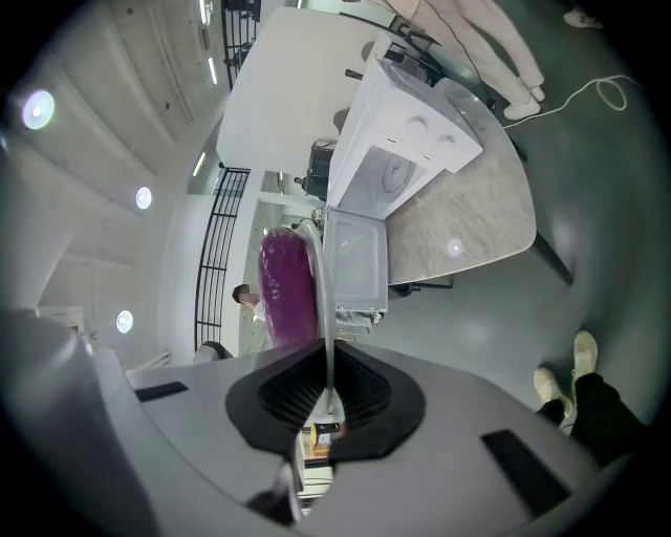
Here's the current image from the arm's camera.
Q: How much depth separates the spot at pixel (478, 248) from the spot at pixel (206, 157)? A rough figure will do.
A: 3.4 metres
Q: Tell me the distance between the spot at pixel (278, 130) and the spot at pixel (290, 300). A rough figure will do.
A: 3.9 metres
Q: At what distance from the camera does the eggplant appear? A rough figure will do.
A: 0.1 metres
